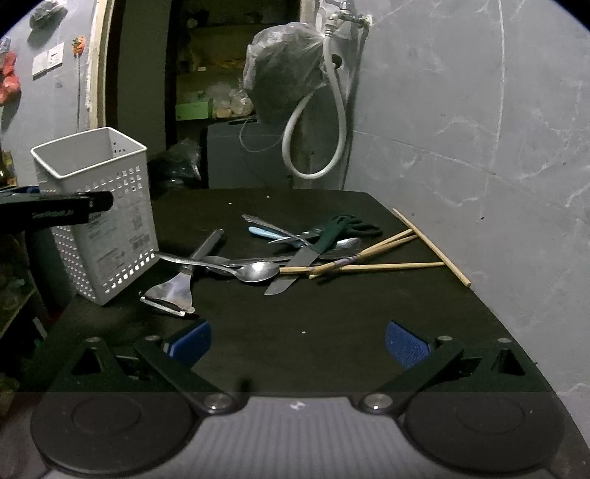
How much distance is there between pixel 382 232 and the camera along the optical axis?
0.424 metres

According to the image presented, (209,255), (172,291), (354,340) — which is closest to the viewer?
(354,340)

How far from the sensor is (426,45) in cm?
31.5

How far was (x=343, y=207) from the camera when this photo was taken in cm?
53.0

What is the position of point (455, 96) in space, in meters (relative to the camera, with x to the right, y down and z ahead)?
(0.218, -0.224, 0.287)

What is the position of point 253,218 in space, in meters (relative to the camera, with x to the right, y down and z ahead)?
(-0.067, -0.057, 0.398)

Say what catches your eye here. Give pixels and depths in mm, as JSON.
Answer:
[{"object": "white hose", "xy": [341, 132], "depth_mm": 702}, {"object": "basket", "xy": [100, 221], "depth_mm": 213}, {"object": "grey wall", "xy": [479, 147], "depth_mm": 265}, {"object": "peeler", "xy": [173, 291], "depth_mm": 257}, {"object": "knife", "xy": [306, 258], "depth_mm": 325}]

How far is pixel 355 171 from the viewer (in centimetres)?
72.6

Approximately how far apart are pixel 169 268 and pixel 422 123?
438mm

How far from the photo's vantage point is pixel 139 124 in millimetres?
1593

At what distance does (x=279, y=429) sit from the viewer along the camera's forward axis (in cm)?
4.5

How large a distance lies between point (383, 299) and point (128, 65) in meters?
2.201

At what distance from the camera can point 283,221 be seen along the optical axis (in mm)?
446

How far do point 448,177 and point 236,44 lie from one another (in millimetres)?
1993

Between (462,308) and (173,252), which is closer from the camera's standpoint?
(462,308)

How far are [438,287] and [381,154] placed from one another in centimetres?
36.4

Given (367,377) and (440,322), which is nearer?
(367,377)

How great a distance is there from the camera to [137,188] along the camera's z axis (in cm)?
25.3
